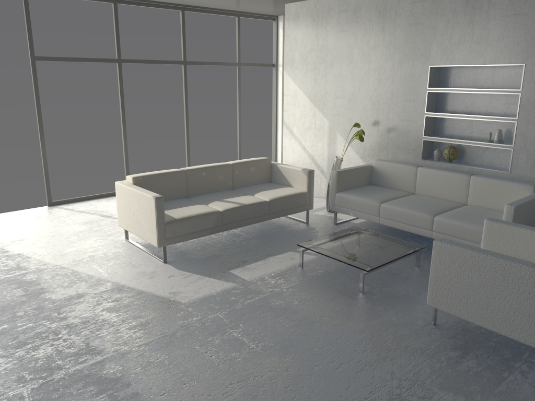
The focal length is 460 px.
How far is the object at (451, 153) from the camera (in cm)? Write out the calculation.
Opposite edges: (444, 157), (457, 148)
Real span ≈ 17.0 cm
Span in pixels = √((457 − 444)² + (157 − 148)²) = 16 px
Depth = focal length × real span / span in pixels = 460 × 17.0 / 16 = 488.8 cm
